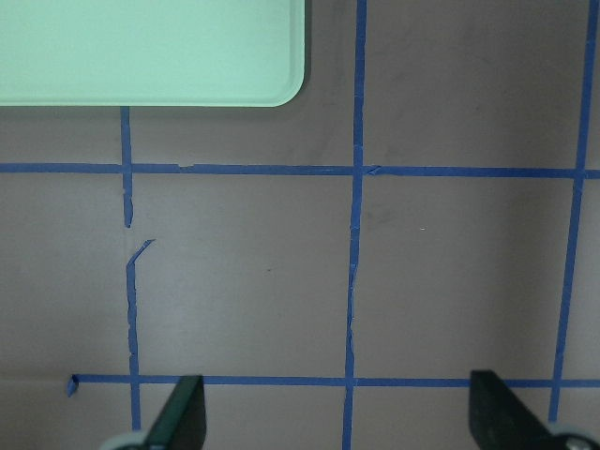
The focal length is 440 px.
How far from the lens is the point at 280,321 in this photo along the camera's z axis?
0.489 m

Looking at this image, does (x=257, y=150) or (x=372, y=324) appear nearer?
(x=257, y=150)

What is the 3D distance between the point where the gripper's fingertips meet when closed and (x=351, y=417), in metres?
0.389

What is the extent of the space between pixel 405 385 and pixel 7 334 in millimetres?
458

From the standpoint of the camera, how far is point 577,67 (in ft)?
1.451

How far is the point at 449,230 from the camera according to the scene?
472 mm

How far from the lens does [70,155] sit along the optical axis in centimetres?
45.7

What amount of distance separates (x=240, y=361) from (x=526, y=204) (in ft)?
1.180

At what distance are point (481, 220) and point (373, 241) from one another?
0.387 ft

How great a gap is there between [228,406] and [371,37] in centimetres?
43.5

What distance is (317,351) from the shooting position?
49.5 centimetres

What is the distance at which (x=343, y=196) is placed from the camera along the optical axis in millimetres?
465

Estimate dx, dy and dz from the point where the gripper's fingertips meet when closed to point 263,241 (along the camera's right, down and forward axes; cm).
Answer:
(-5.3, -4.2, 31.3)

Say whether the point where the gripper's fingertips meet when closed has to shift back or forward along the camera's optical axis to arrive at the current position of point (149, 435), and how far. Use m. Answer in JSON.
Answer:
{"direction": "back", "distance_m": 0.049}

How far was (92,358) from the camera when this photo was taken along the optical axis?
1.630ft

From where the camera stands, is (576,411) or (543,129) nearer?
(543,129)

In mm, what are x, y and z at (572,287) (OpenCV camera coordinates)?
(302, 68, 483)

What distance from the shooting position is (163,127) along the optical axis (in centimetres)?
45.2

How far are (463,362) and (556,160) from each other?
0.243 m

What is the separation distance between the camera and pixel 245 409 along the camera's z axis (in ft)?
1.665

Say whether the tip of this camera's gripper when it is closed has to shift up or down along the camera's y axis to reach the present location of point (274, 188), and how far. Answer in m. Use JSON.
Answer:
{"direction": "up", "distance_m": 0.098}

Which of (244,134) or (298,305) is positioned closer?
(244,134)

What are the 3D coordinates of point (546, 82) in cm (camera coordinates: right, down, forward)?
(25.1, -14.7, 44.5)

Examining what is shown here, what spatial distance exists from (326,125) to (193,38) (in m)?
0.158

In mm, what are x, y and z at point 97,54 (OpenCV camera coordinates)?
(-206, -173, 437)
